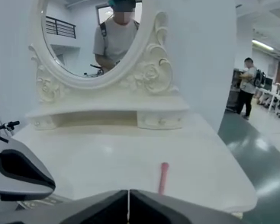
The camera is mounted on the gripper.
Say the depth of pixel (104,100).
Approximately 47.1 centimetres
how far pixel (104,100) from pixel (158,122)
Approximately 23.9 centimetres
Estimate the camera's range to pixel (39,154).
Approximately 29.6 centimetres
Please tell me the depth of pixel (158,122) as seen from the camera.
Approximately 40.2 centimetres
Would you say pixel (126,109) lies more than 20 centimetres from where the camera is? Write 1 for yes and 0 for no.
1
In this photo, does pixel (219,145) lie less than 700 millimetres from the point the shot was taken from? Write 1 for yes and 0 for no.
1
